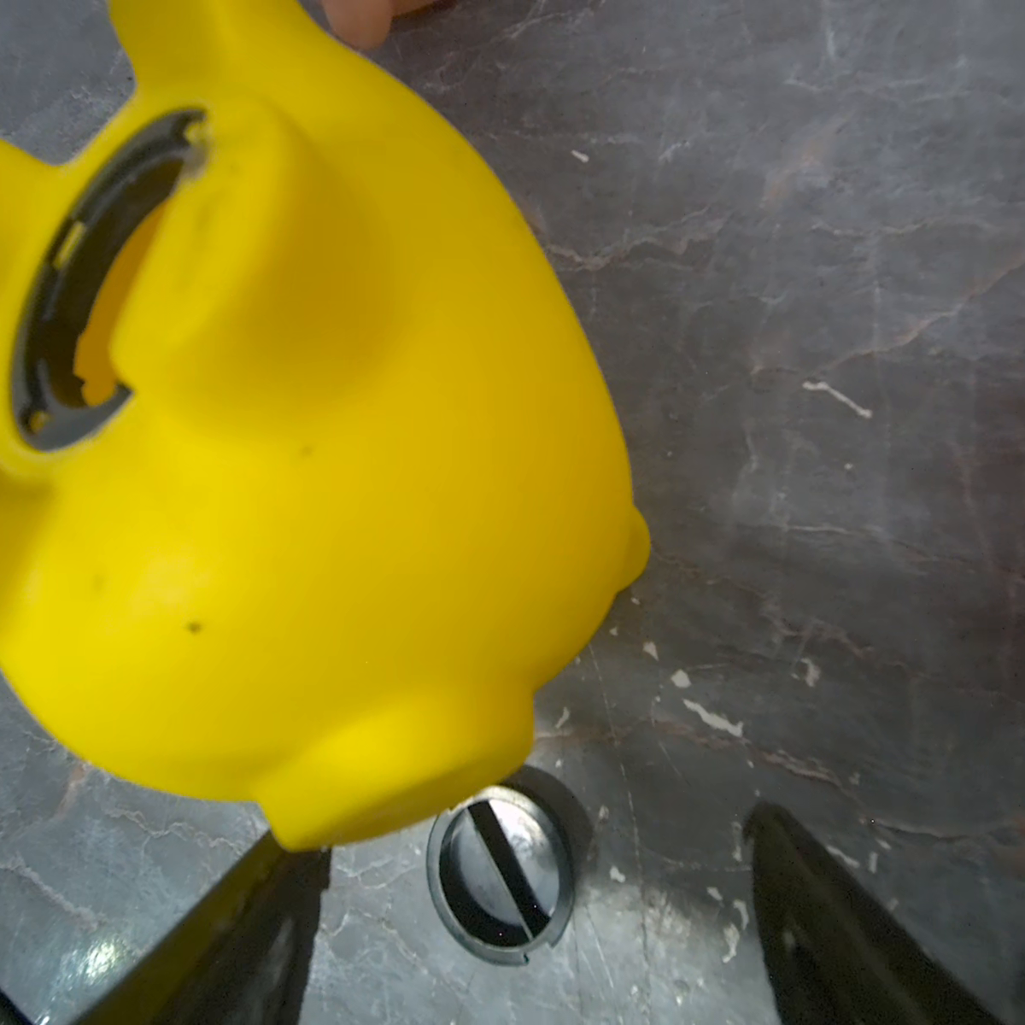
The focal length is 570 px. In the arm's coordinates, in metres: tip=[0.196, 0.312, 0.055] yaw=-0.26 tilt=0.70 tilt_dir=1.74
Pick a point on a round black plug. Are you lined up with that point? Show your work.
Round black plug: at (501, 880)
Spot straight below the gripper: (598, 768)
Gap right in the image: about -0.024 m
Gap up in the image: about -0.027 m
Image right, in the arm's axes = (cos(yaw), sin(yaw)) = (cos(-0.26), sin(-0.26)) = (0.966, -0.257)
Image up, in the arm's axes = (-sin(yaw), cos(yaw)) = (0.257, 0.966)
Move = gap right * image right + gap up * image up = -0.024 * (0.966, -0.257) + (-0.027) * (0.257, 0.966) = (-0.030, -0.020) m
Target = tip + move = (0.196, 0.312) + (-0.030, -0.020) = (0.166, 0.292) m
Length of the move = sqrt((-0.030)^2 + (-0.020)^2) = 0.036 m
Lined up (within 0.02 m)? 0.036 >= 0.02, so no
